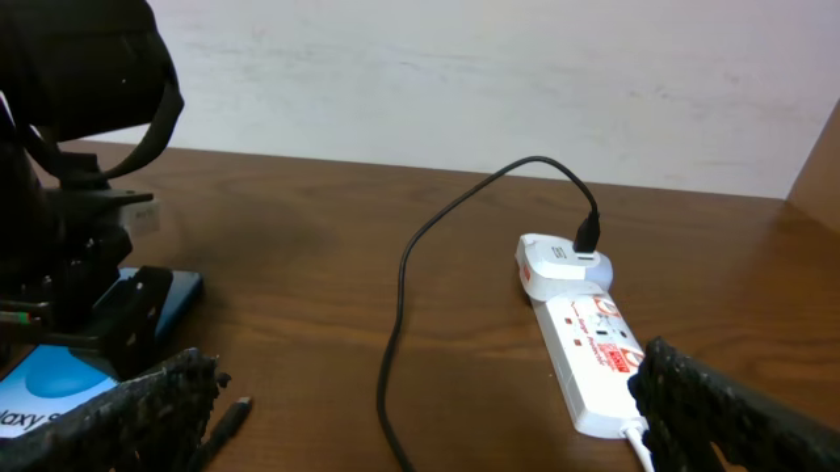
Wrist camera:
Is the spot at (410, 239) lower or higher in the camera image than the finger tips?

In the camera image, the spot at (410, 239) appears higher than the finger tips.

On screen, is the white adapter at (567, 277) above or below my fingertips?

In the image, the white adapter at (567, 277) is above the fingertips.

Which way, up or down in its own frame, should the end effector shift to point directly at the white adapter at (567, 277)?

Shift down.

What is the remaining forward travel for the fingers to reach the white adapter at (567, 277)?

Around 8.9 inches forward.

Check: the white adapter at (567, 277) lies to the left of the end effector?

No.

